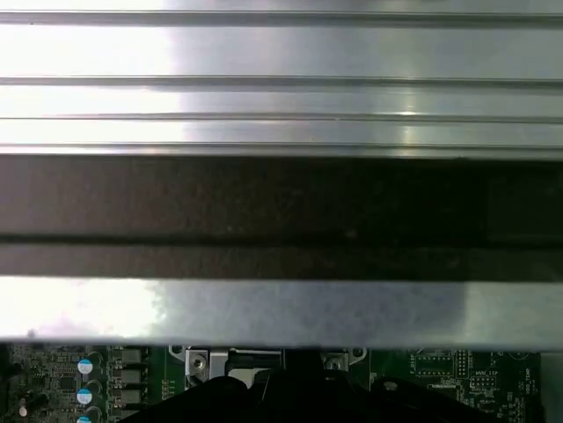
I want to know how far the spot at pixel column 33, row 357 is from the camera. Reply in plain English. Around 183 millimetres.
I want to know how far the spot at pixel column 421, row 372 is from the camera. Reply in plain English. Around 181 millimetres.
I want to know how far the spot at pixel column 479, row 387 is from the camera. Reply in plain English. Around 181 millimetres.
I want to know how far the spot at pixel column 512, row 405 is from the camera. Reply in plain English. Around 180 millimetres.
